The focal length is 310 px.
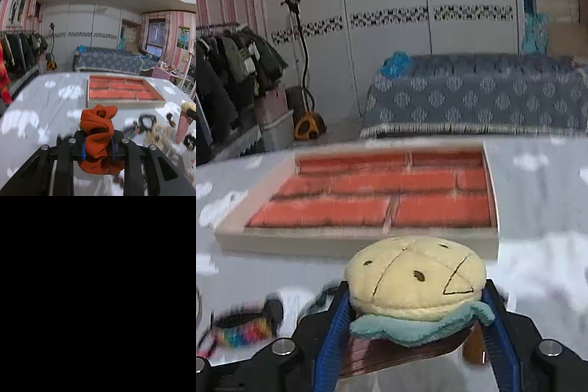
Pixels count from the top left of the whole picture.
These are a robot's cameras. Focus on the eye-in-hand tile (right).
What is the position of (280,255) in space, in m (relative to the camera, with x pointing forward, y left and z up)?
(0.337, 0.129, -0.067)

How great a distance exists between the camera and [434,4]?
9.918ft

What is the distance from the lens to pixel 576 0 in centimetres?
276.4

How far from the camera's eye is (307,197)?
0.459 metres

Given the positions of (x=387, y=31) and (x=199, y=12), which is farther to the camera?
(x=387, y=31)

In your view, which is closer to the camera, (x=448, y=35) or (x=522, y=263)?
(x=522, y=263)

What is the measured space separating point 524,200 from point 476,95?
1343 mm

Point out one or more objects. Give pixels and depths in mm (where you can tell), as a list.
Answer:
- rainbow band (242, 332)
- plush burger hair clip (415, 282): 104 mm

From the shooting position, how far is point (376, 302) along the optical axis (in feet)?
0.334

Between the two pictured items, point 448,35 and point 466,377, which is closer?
point 466,377

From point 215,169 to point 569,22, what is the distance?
3989 millimetres

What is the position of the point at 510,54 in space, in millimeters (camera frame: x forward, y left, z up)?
(3049, -1289, 1605)

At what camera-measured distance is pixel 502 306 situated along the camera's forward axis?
95mm

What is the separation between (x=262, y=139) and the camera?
8.917 feet

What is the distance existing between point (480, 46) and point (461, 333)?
12.182ft

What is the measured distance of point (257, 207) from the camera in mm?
441

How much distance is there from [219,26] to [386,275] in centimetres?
283.4

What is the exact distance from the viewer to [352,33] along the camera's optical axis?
326.7cm
